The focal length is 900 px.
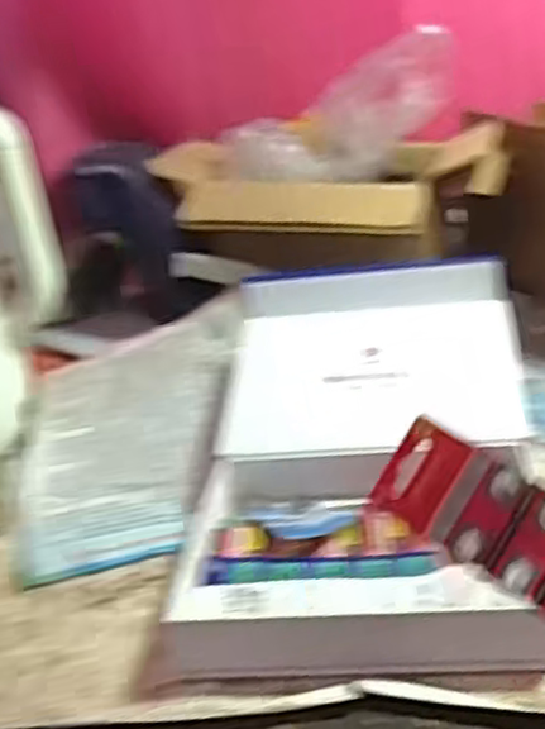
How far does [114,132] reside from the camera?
97.2 centimetres

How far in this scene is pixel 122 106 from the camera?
0.955 metres

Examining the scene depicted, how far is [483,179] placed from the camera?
29.94 inches

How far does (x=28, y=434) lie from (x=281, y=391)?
0.227 m

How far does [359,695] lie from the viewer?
465 mm

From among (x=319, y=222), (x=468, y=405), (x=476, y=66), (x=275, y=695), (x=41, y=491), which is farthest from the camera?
(x=476, y=66)

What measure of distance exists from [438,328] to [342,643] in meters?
0.269

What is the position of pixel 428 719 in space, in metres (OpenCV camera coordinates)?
(0.077, 0.174, 0.450)

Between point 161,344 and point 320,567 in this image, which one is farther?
point 161,344

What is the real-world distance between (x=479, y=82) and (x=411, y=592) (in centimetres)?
56.3

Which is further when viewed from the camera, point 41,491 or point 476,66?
point 476,66

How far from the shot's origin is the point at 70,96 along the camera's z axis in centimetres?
94.9

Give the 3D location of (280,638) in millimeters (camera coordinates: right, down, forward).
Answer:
(5, 147, 494)

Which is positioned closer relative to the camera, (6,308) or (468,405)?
(468,405)

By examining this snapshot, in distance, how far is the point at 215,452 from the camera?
2.046ft

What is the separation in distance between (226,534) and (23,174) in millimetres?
302

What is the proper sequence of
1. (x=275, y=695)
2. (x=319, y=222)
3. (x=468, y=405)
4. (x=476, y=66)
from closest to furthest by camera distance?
(x=275, y=695) < (x=468, y=405) < (x=319, y=222) < (x=476, y=66)

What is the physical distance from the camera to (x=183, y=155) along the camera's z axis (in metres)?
0.856

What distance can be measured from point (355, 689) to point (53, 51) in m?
0.720

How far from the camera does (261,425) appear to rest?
630 mm

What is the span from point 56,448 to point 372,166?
1.171 ft

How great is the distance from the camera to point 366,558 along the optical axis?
0.536 meters

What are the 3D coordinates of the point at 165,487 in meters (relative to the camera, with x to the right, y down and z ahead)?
(-0.077, 0.088, 0.657)
